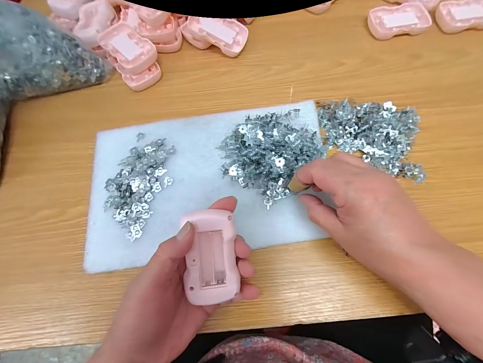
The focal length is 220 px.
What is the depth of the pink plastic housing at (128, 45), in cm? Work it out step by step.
Edges: (111, 26), (146, 68)
Physical size ≈ 8.3 cm
Apparent size = √((146 − 111)² + (68 − 26)²) = 55 px
Distance from the camera = focal length × physical size / apparent size = 220 × 8.3 / 55 = 33.2 cm
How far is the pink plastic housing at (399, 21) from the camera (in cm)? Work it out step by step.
Edges: (367, 25), (430, 15)
Physical size ≈ 10.2 cm
Apparent size = √((430 − 367)² + (25 − 15)²) = 64 px
Distance from the camera = focal length × physical size / apparent size = 220 × 10.2 / 64 = 35.1 cm
